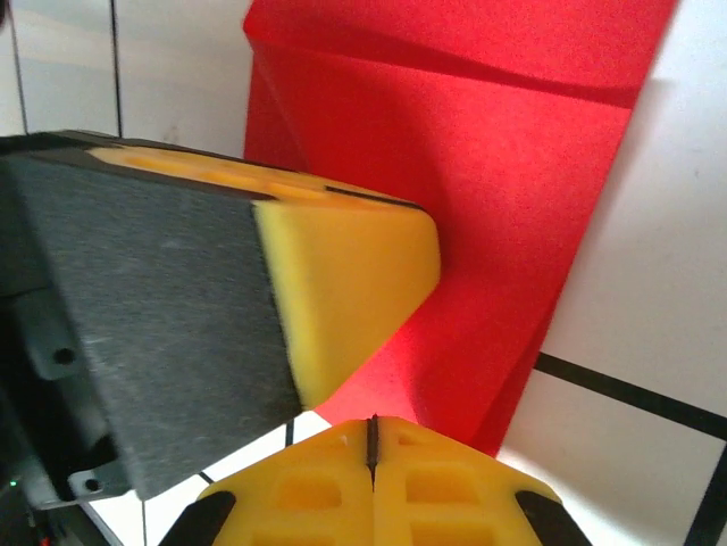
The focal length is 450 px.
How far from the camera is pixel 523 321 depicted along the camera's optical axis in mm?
90

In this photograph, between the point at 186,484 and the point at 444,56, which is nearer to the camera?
the point at 444,56

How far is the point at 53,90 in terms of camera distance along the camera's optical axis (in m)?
0.200

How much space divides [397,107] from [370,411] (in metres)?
0.075

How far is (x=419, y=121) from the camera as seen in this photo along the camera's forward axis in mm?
93

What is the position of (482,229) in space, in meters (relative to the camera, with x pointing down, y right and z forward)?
(-0.010, 0.024, 0.090)

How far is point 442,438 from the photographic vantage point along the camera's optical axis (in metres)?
0.079

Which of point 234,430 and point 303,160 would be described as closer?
point 234,430

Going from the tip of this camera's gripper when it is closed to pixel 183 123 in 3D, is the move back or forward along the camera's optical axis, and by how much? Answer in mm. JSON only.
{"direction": "forward", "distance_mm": 53}

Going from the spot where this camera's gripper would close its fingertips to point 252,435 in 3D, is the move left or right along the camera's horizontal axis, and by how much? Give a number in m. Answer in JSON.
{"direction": "left", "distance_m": 0.020}

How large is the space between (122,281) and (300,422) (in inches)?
3.52

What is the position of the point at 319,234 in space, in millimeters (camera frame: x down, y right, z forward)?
(-6, -7, 68)

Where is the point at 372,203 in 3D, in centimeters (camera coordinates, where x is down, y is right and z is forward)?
(-1.4, 0.2, 8.3)

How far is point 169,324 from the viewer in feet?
0.217

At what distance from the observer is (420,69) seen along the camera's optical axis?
92mm

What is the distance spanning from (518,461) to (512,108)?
7.3 centimetres

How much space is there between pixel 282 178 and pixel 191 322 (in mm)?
40

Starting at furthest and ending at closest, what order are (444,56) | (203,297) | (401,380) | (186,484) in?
(186,484)
(401,380)
(444,56)
(203,297)

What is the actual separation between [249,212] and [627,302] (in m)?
0.066

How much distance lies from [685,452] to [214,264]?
8.5 cm

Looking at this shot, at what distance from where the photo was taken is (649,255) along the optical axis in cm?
7.5

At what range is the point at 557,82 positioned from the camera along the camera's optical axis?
78 millimetres

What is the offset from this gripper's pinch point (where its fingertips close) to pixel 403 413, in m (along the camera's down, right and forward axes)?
(0.000, 0.008, 0.019)

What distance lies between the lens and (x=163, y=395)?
69mm

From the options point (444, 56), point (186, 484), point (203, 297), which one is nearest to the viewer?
point (203, 297)

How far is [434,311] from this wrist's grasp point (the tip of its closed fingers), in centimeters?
3.1

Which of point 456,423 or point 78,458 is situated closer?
point 78,458
